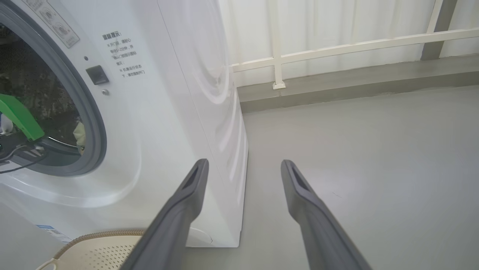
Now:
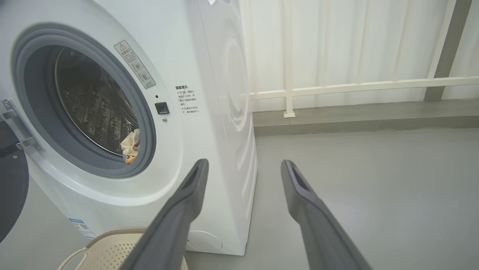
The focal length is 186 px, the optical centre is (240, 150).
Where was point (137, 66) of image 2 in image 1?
[47, 14]
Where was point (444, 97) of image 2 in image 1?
[441, 55]
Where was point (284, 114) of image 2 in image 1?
[273, 86]
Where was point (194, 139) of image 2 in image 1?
[148, 115]
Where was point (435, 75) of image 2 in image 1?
[434, 29]
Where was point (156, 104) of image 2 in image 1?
[88, 70]
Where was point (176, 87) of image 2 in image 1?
[104, 37]
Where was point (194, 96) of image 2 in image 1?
[132, 49]
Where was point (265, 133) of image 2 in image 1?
[254, 108]
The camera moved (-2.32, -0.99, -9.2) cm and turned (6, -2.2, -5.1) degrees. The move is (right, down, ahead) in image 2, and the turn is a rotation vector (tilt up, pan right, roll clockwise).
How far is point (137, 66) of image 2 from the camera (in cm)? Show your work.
Same point in image 1: (47, 14)
Lens distortion: too large to triangulate
Depth ~ 31.5 cm
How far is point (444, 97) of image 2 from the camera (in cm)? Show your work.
Same point in image 1: (441, 55)
Lens distortion: too large to triangulate
Depth ~ 111.6 cm
